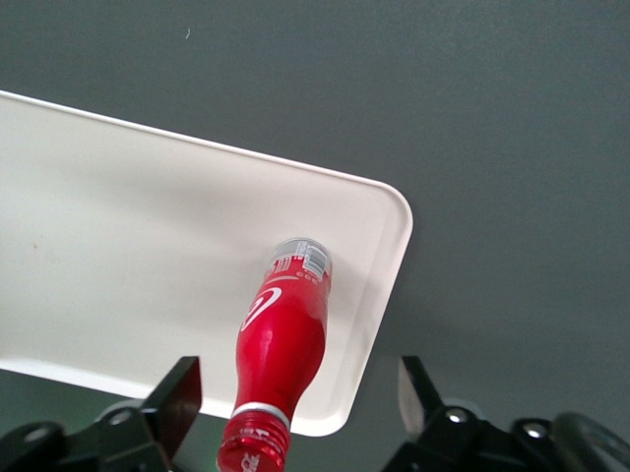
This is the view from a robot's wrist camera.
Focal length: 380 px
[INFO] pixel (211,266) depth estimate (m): 0.32
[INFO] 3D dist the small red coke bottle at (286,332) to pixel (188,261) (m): 0.17
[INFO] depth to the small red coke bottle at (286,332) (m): 0.18
